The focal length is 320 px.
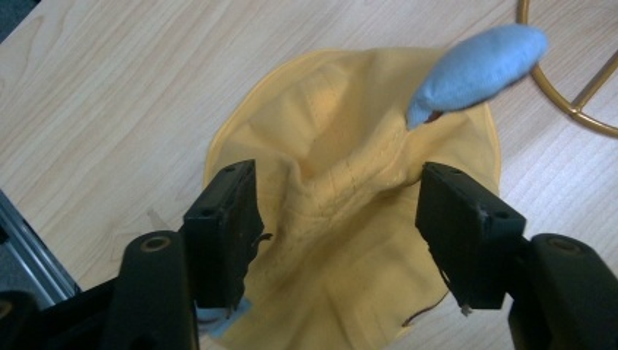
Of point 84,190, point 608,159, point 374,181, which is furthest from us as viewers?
point 84,190

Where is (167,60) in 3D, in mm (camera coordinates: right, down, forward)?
(-108, -88, 240)

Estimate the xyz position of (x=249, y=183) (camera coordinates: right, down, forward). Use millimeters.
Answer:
(-18, 2, 94)

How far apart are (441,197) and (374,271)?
4.7cm

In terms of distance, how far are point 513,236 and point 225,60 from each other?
221 mm

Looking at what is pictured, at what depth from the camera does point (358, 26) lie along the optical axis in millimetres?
226

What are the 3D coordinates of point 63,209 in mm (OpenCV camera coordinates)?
(-190, 27, 243)

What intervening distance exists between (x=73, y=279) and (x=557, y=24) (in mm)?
391

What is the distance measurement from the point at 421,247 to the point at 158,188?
195 millimetres

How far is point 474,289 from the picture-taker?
74 mm

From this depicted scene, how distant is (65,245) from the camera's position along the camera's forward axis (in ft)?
0.791

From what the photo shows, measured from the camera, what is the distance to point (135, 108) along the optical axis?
0.240 metres

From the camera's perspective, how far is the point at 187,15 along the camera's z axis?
240 mm

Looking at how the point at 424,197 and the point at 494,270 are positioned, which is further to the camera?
the point at 424,197

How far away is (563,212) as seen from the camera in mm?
203

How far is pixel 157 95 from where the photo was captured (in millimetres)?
239

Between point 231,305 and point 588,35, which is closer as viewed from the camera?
point 231,305

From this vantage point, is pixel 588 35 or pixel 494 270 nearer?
pixel 494 270

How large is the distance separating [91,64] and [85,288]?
0.568 feet

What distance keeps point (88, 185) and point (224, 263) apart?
0.743ft

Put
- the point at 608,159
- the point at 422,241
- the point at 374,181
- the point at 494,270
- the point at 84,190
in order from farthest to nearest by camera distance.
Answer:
the point at 84,190 → the point at 608,159 → the point at 422,241 → the point at 374,181 → the point at 494,270

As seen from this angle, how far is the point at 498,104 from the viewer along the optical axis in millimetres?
211

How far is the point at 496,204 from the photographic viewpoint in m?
0.074
